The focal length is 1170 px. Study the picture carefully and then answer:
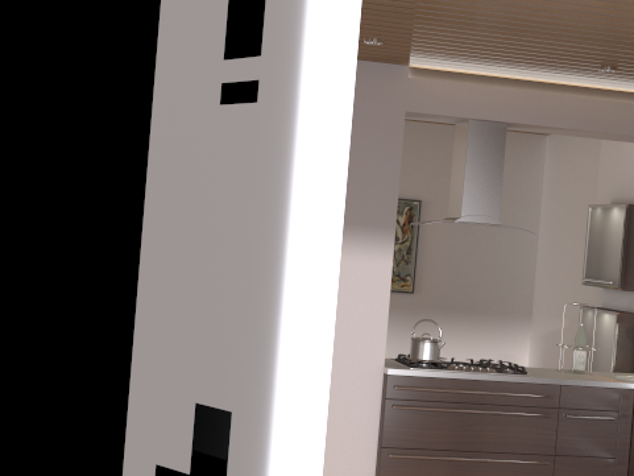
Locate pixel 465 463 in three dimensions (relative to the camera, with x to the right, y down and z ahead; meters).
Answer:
(0.89, 1.35, 6.99)

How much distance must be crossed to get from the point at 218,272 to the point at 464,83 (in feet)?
13.5

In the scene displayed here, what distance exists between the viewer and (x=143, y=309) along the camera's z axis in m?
3.23

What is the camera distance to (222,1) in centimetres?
326

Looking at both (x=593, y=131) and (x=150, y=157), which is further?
(x=593, y=131)

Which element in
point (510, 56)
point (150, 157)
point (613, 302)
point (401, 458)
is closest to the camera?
point (150, 157)

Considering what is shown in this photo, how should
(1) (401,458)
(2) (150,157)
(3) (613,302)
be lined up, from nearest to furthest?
(2) (150,157), (1) (401,458), (3) (613,302)

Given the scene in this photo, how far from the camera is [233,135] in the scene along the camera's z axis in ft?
10.7

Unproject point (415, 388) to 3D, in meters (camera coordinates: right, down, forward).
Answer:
(0.58, 0.89, 6.88)

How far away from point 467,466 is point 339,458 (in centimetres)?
77

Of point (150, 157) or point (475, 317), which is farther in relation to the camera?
point (475, 317)

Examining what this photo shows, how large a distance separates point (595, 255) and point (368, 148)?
7.89 feet

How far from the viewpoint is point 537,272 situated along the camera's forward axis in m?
10.3

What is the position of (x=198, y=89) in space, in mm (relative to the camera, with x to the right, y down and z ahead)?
(-329, -413, 3246)

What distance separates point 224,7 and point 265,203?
56cm

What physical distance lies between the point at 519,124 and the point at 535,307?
133 inches

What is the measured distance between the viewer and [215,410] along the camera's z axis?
3.27 metres

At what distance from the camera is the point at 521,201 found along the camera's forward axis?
10246mm

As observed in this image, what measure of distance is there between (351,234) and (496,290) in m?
3.61

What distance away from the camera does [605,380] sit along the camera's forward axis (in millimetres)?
7258

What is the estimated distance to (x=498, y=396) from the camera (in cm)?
703

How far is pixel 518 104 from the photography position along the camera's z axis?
710cm

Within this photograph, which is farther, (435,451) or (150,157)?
(435,451)
